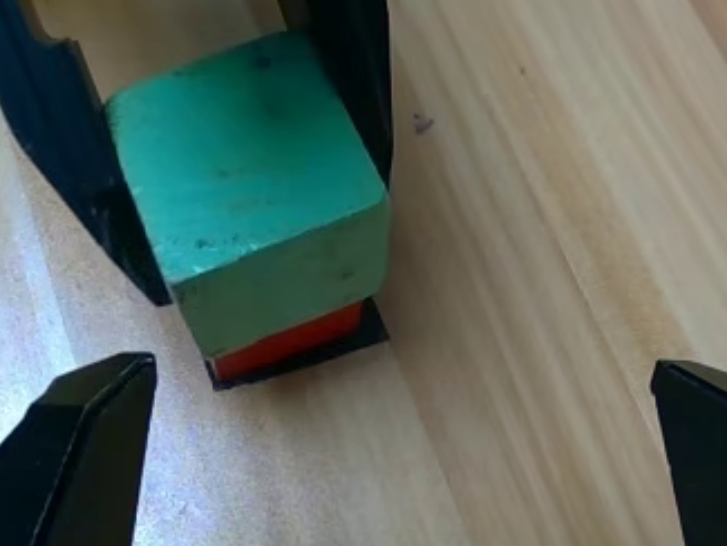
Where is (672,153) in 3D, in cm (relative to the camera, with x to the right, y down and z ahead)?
(9.3, -3.6, 27.4)

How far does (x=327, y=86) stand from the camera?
167 mm

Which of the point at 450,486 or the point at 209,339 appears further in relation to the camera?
the point at 450,486

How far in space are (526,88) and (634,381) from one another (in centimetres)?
9.7

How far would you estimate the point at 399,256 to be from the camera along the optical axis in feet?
0.820

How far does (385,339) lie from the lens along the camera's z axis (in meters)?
0.238

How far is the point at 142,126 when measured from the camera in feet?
0.529

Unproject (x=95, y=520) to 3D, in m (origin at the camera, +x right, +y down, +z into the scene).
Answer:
(-0.030, 0.028, 0.097)

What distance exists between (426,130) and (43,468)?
0.196 meters

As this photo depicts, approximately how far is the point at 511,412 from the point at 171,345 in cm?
9.1

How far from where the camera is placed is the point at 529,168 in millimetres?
267

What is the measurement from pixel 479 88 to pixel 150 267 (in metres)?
0.145

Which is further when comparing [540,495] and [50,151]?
[540,495]

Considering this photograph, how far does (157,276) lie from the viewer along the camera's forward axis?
169 mm

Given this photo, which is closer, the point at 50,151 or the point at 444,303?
the point at 50,151

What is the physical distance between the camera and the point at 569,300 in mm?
249

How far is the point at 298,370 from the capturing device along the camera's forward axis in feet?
0.761
